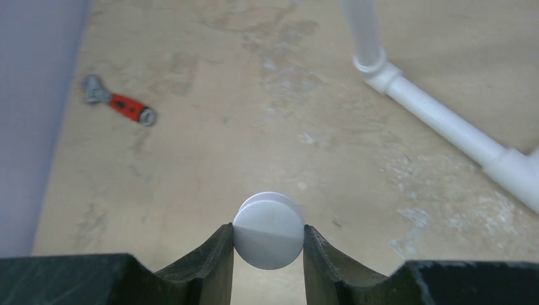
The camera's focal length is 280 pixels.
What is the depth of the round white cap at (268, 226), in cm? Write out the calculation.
Real size ≈ 4.1 cm
Opposite edges: (268, 192), (268, 269)
Apparent size = 269 - 192 = 77 px
Depth = focal length × real size / apparent size = 280 × 4.1 / 77 = 14.9 cm
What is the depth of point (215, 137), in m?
0.442
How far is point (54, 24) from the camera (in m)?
0.625
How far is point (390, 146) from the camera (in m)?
0.326
